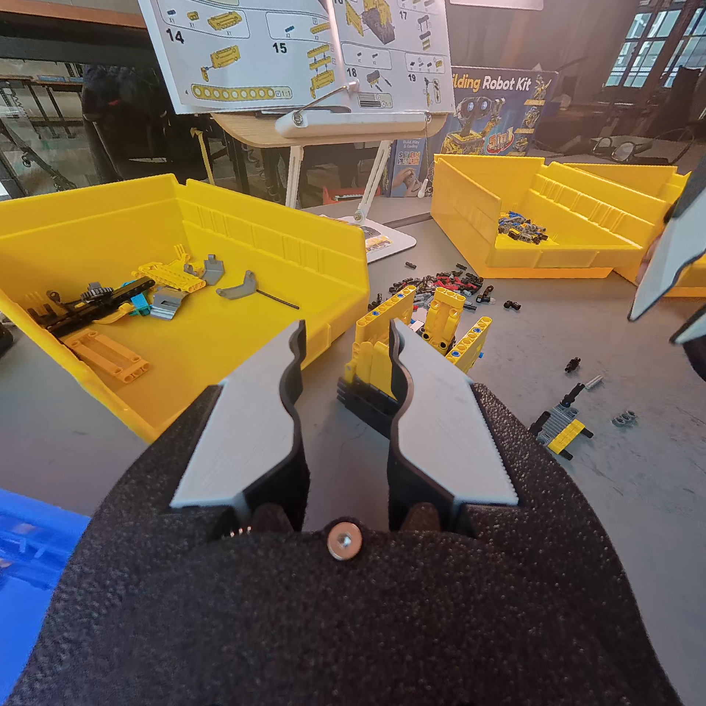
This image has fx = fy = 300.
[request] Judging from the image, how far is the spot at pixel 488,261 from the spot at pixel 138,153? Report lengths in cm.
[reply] 242 centimetres
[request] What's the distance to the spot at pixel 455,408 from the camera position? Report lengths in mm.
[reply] 86 millimetres
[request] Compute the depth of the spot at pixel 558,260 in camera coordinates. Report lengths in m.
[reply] 0.38 metres
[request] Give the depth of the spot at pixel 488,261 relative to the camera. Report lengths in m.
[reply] 0.38 metres
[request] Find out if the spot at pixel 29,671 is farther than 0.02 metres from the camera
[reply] Yes
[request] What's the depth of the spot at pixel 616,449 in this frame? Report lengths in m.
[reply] 0.22 metres
